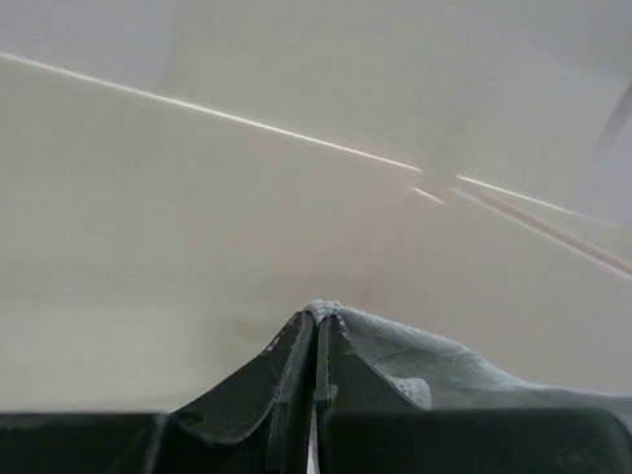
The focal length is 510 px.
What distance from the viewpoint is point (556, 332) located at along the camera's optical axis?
78.5 cm

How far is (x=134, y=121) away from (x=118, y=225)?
15.4 centimetres

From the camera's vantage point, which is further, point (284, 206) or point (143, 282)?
point (284, 206)

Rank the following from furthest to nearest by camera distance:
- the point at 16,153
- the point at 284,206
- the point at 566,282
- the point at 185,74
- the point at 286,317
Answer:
the point at 286,317, the point at 284,206, the point at 566,282, the point at 185,74, the point at 16,153

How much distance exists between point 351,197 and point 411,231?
15.8cm

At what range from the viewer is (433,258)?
983 millimetres

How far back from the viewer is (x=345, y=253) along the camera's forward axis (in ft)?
3.340

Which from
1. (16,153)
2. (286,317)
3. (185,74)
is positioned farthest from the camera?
(286,317)

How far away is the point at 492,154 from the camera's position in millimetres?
1126

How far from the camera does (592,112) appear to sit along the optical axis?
125.9cm

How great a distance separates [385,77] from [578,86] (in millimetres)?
589

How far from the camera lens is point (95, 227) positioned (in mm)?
722

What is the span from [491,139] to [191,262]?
0.691 m

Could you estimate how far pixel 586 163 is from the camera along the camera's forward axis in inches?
52.64

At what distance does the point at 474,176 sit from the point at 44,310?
2.881ft

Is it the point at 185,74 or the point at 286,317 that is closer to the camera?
the point at 185,74

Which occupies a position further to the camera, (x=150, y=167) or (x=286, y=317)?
(x=286, y=317)

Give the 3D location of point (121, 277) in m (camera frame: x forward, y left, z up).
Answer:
(0.778, 0.298, -0.063)

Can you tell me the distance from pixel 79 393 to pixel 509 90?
1003 mm

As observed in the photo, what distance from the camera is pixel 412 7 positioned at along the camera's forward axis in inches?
33.05

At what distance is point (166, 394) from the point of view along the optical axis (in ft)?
3.077

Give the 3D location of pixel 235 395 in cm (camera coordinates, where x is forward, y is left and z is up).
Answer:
(8.3, 1.3, -2.6)

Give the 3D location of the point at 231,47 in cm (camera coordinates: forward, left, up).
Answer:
(71.5, 11.6, 26.1)
